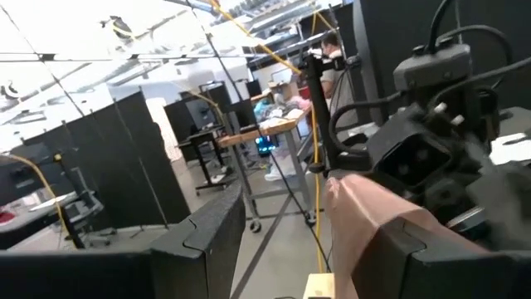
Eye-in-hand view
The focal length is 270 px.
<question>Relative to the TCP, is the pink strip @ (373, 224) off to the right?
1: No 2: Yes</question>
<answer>2</answer>
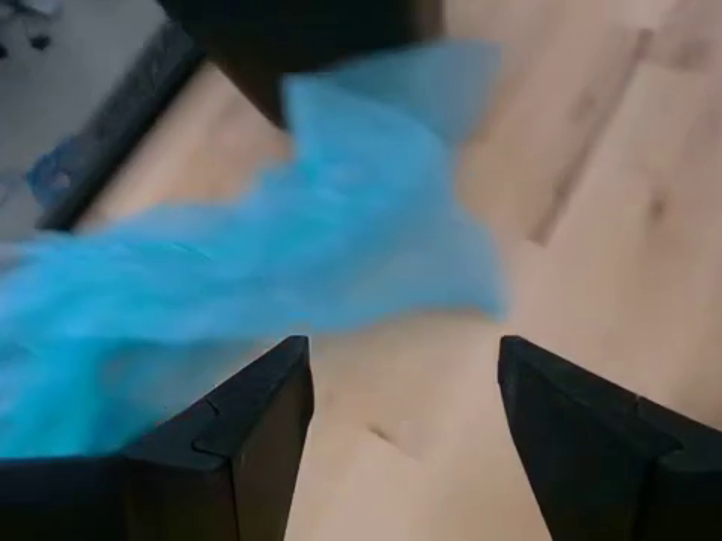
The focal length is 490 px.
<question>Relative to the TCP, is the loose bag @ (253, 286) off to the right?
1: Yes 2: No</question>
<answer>2</answer>
